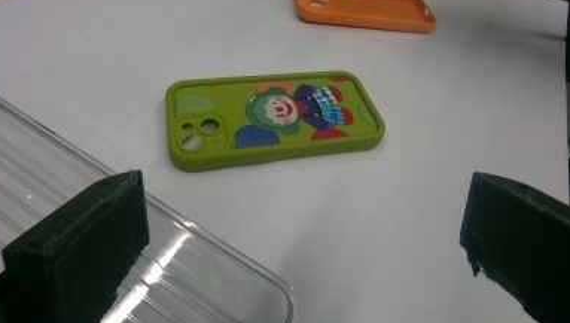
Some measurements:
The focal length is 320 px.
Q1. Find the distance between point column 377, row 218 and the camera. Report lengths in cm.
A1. Close to 19.9 centimeters.

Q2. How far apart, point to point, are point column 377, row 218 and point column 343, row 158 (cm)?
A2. About 4.8 centimeters.

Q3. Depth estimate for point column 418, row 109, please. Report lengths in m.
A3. It's roughly 0.270 meters from the lens.

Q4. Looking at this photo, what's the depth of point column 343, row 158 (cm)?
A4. Somewhere near 22.5 centimeters.

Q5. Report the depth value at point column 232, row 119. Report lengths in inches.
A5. Close to 8.6 inches.

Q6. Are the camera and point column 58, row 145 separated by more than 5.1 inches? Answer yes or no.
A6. yes

